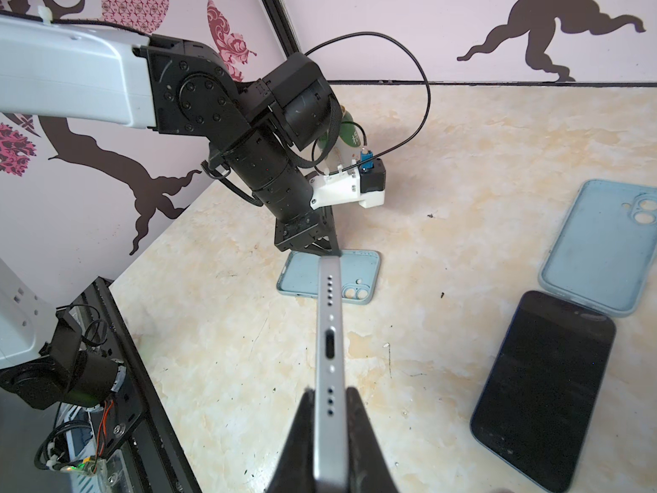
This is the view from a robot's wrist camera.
How far would I have to move to get from the blue case at 594,270 to the phone at 540,390 in a straight line, in meters? Digits only.
0.130

Next: overall length of the phone at 540,390. In meters, please. Digits only.
0.146

